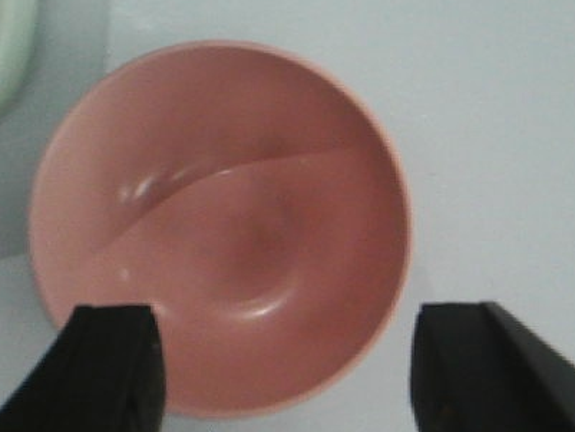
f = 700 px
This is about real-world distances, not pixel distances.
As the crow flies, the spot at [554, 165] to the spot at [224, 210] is 14.2 centimetres.
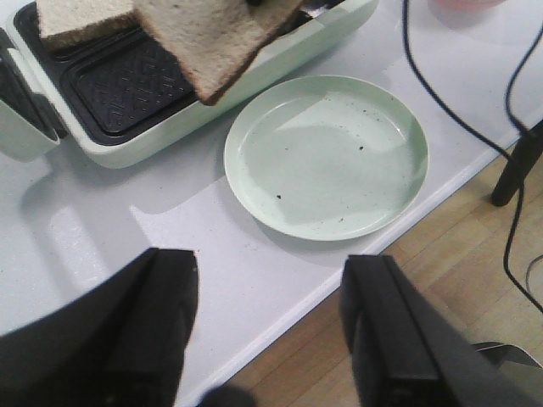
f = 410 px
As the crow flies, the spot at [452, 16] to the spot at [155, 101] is 35.4 centimetres.
